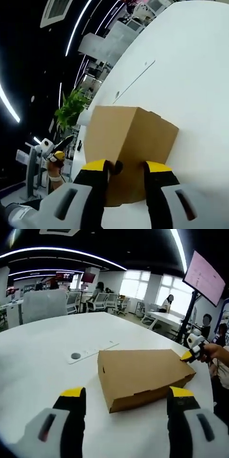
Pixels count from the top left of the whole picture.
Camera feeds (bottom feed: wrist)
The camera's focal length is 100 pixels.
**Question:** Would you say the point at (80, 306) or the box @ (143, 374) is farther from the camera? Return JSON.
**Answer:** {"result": "point at (80, 306)"}

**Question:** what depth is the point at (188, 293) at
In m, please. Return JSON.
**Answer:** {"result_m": 3.255}

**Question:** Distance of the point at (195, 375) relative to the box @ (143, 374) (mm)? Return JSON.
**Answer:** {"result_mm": 394}

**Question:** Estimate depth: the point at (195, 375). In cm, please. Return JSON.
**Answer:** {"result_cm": 37.9}

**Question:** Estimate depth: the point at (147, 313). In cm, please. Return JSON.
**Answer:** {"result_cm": 243.6}

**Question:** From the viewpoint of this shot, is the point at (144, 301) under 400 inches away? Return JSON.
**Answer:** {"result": true}

